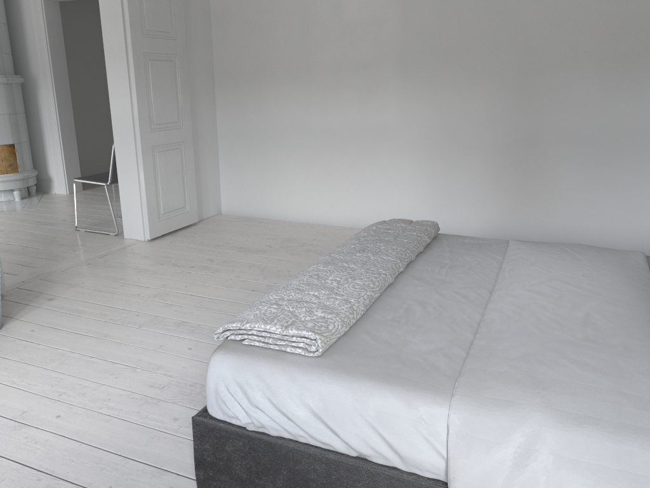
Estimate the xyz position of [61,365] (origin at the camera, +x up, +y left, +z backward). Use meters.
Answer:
(-0.58, 1.23, -2.64)

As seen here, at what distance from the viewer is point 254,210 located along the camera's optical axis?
5.51 meters

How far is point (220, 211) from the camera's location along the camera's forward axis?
5653mm

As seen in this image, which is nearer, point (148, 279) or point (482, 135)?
point (148, 279)

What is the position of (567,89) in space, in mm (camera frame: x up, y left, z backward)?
(1122, -1785, -4139)

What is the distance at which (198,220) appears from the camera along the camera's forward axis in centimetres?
522

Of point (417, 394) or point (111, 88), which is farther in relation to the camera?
point (111, 88)

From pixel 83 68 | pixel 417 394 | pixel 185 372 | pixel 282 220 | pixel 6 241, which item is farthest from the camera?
pixel 83 68

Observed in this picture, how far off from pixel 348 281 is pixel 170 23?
3515mm

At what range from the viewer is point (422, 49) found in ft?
14.7

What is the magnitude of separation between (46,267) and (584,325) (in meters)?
3.65

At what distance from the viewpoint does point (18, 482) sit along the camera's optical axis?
1866mm

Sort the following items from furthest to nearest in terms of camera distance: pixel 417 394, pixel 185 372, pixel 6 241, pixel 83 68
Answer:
pixel 83 68 → pixel 6 241 → pixel 185 372 → pixel 417 394

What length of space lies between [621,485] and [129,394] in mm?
1890

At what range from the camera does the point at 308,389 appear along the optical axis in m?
1.50

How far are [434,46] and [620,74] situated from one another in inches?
53.4

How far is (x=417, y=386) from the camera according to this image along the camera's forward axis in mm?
1429

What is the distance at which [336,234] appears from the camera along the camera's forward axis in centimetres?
486

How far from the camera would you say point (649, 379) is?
54.0 inches

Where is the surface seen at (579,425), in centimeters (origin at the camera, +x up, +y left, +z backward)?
(-41, -57, -126)

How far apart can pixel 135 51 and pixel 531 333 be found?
3.76 m

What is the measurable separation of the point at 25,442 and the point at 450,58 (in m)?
3.82

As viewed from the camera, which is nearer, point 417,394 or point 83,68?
point 417,394
